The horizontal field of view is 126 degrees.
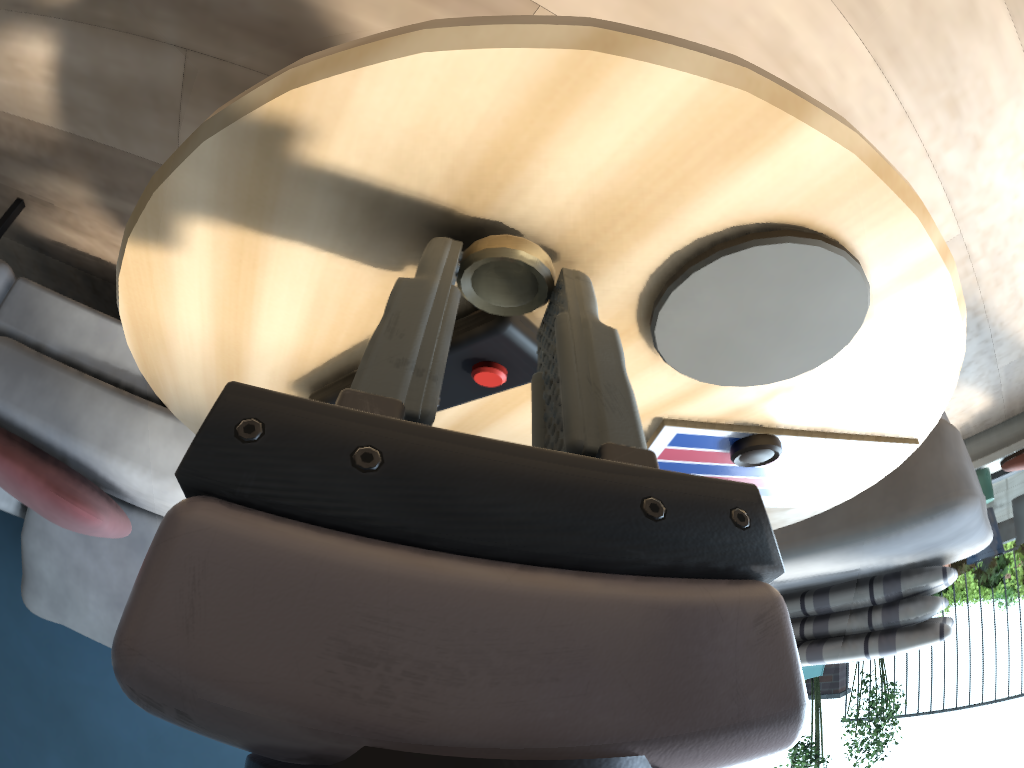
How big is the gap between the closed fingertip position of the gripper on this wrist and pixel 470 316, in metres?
0.03

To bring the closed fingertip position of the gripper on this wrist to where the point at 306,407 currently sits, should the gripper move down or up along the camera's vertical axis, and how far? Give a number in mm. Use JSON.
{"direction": "down", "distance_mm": 34}

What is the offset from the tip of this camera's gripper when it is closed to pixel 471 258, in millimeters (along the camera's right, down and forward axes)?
(-9, -7, -14)

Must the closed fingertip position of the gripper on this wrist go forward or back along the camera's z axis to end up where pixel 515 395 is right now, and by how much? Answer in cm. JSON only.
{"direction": "forward", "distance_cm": 8.2}

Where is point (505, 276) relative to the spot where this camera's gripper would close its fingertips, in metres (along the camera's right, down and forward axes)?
(0.001, -0.002, -0.010)

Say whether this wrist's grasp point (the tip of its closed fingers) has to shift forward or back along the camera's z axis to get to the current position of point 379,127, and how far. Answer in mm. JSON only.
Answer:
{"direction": "back", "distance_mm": 40}

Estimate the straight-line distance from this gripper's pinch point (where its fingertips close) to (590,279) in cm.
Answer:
2.9

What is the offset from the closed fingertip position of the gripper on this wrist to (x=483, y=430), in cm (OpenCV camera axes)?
(-1.4, 5.8, 12.2)

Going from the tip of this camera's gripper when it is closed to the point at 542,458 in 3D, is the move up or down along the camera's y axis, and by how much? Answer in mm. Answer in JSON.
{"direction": "down", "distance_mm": 42}

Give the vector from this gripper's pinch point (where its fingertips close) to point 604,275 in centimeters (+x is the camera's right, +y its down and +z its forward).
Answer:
(3.5, -0.6, 0.3)

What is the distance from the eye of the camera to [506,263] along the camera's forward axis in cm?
13.7

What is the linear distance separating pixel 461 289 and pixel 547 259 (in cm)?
3.0

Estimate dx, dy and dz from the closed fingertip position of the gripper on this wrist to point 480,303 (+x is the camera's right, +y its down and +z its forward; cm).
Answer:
(-0.7, 0.4, 0.3)

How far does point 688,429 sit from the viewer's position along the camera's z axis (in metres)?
0.24

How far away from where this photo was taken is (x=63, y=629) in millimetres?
850

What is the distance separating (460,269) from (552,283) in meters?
0.03

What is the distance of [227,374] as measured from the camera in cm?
24.6

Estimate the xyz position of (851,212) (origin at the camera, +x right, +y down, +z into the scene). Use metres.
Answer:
(0.106, -0.054, 0.111)

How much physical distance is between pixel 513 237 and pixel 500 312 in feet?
0.10

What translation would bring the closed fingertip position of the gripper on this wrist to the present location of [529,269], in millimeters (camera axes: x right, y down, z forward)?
(9, -4, -12)
